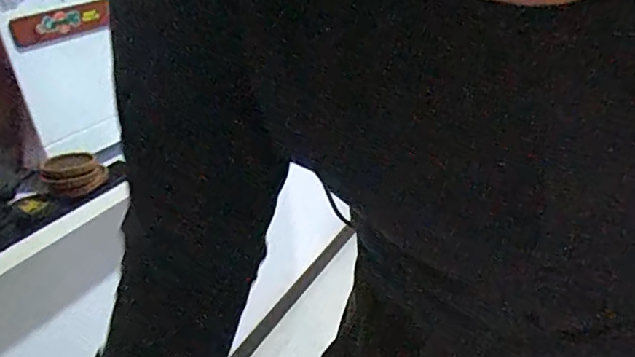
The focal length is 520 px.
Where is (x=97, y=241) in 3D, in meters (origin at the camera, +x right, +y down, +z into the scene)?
(-0.483, 0.138, 1.149)

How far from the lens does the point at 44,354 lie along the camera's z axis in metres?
1.149

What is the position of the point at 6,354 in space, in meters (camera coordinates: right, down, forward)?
(-0.621, 0.351, 1.045)

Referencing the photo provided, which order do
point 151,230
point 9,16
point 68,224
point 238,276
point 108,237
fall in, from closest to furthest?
1. point 151,230
2. point 238,276
3. point 9,16
4. point 68,224
5. point 108,237

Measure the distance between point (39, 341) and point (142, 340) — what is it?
87.7 cm

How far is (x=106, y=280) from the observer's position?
122.5cm

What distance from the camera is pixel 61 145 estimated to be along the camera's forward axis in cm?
101.5

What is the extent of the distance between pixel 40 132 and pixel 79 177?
0.105m

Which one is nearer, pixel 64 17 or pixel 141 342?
pixel 141 342

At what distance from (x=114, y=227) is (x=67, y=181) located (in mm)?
234

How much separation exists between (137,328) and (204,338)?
0.054m

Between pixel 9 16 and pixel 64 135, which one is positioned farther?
pixel 64 135

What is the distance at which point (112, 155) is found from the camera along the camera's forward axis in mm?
1114

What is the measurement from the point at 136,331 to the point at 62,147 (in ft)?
2.372

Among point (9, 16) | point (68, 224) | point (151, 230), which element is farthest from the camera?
point (68, 224)

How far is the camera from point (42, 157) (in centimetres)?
100.3

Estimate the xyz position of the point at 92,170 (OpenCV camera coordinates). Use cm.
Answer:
(-43.0, -1.5, 100.2)

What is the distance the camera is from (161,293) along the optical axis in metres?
0.414

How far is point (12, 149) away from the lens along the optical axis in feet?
3.222

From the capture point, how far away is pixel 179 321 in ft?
1.391

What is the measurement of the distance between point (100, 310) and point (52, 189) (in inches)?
16.51

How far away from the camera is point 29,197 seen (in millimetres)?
920

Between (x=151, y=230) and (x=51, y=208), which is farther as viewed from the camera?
(x=51, y=208)
